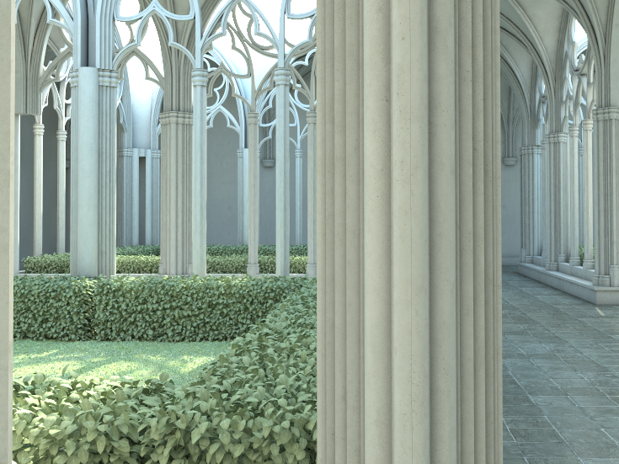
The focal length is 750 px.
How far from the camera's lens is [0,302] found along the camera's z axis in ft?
9.82

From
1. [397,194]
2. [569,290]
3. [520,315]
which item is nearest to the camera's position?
[397,194]

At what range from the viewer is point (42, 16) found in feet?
53.9

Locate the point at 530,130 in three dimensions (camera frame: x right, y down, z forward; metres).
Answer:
(6.97, -3.22, 23.15)

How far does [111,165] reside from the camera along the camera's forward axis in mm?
11652

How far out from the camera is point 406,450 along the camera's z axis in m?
2.56

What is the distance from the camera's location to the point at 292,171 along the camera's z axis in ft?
94.3

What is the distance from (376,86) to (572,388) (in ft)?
19.7

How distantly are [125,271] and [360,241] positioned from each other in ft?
48.2

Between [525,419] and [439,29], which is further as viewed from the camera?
[525,419]

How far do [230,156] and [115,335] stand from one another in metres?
19.0

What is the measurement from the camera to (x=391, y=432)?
265 centimetres

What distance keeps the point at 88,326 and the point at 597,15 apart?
11.5 metres

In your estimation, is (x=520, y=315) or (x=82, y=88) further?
(x=520, y=315)

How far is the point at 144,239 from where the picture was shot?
2522cm

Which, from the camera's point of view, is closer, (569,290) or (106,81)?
(106,81)

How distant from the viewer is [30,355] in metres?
9.55

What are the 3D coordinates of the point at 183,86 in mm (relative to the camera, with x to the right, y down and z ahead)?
(-2715, -3141, 16147)

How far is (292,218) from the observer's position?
28785 mm

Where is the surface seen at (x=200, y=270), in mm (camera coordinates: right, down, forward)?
(-1649, 586, 11524)

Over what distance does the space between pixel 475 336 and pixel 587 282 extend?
14516mm

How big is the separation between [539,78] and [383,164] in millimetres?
21434

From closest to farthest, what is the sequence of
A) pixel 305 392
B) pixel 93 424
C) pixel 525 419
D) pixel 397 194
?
pixel 397 194, pixel 93 424, pixel 305 392, pixel 525 419
